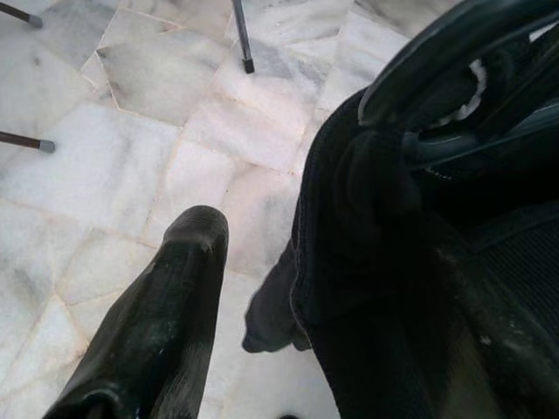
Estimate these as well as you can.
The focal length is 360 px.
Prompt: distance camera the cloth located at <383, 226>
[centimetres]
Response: The image puts the cloth located at <383, 226> at a depth of 9.1 cm.

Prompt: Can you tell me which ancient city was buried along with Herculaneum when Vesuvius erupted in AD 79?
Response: Pompeii was buried along with Herculaneum in the eruption of AD 79.

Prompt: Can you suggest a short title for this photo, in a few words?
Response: Looking down at pale stone tiles

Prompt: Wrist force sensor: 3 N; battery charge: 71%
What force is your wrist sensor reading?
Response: My wrist force sensor reads 3 N.

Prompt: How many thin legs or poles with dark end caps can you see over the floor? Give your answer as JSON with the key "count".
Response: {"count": 3}

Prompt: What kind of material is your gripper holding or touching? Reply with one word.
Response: Fabric

